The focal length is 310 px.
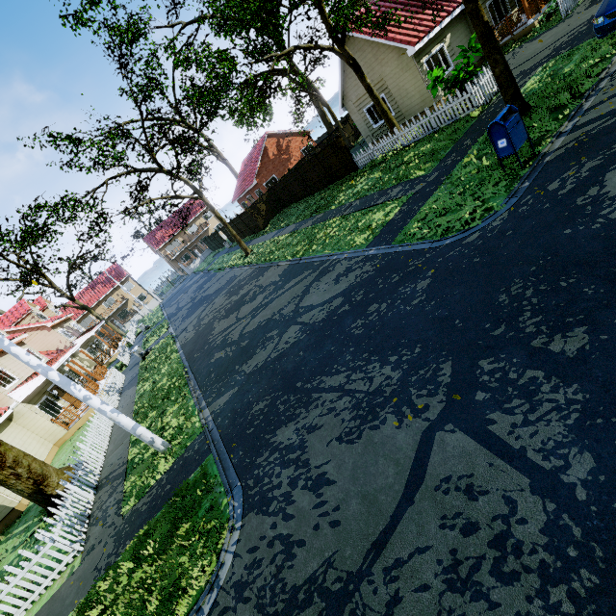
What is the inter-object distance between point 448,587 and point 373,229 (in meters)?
9.56

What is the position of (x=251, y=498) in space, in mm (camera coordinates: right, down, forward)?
(-967, 3264, 5289)

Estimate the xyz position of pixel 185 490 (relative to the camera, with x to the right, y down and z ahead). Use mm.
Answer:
(-2679, 3981, 6723)

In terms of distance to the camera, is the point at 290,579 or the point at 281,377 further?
the point at 281,377

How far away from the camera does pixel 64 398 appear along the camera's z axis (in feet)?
67.1

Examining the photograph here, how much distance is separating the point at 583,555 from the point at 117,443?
44.5ft

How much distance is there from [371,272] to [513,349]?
479cm

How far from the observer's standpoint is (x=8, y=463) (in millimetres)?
10180

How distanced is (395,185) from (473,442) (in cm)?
1128

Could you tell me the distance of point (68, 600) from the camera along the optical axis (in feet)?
21.3

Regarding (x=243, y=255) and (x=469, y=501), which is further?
(x=243, y=255)

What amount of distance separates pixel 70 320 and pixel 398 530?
42217mm

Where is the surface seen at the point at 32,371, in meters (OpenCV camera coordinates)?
(-18.02, 4.12, 20.12)

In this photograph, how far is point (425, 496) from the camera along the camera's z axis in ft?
11.6

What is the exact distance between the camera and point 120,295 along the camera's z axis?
56.0m

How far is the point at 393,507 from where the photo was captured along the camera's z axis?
368 cm

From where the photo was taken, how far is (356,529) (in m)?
3.76

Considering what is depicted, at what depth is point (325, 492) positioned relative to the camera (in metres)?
4.43

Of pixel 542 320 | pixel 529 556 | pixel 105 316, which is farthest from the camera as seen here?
pixel 105 316

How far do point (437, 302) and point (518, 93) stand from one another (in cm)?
789

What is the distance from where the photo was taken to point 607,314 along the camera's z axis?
369cm

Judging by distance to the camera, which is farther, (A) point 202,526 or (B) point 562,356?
(A) point 202,526

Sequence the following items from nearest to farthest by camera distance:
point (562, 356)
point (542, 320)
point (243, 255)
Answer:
point (562, 356)
point (542, 320)
point (243, 255)
